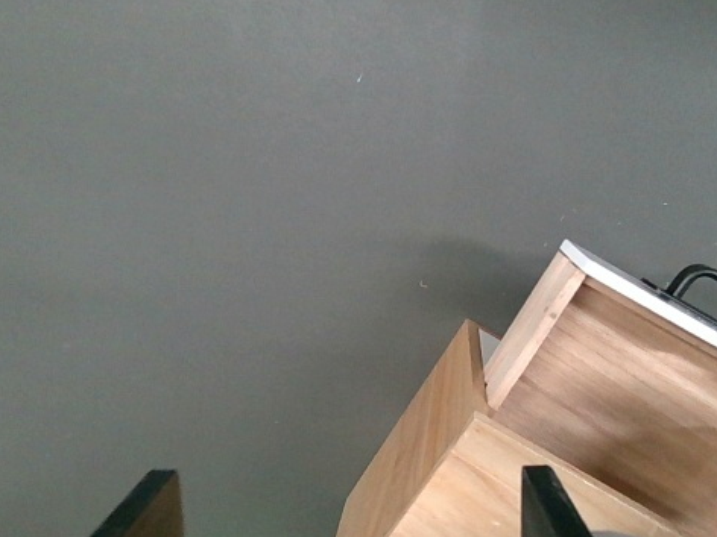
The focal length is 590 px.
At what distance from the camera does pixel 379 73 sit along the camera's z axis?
0.542 meters

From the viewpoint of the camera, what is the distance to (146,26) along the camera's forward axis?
56.4 cm

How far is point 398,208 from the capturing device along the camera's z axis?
1.867 feet

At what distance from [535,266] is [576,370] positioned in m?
0.139

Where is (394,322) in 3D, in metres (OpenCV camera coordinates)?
(0.037, 0.055, 0.597)

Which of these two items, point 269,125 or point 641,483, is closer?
point 641,483

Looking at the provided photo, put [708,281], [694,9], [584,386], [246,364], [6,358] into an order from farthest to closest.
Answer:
[6,358]
[246,364]
[708,281]
[694,9]
[584,386]

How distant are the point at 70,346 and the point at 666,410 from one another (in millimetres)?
599

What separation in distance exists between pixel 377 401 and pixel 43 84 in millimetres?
460

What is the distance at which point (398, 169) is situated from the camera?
56.0 cm

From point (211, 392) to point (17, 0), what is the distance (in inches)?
16.81

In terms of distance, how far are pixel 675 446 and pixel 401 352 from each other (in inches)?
10.40

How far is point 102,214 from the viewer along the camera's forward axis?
24.28 inches

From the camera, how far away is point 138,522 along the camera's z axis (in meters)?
0.128

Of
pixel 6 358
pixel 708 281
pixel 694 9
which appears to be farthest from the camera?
pixel 6 358

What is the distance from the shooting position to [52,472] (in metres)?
0.707

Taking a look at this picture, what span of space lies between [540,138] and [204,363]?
16.26 inches

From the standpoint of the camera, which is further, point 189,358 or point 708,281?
point 189,358

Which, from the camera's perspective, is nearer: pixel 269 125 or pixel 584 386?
pixel 584 386

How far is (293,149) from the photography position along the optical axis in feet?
1.871

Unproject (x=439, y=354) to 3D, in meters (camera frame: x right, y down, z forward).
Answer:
(0.084, 0.088, 0.598)

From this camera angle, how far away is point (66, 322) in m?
0.654

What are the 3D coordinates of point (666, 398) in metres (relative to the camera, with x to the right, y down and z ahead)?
(0.241, 0.102, 0.444)
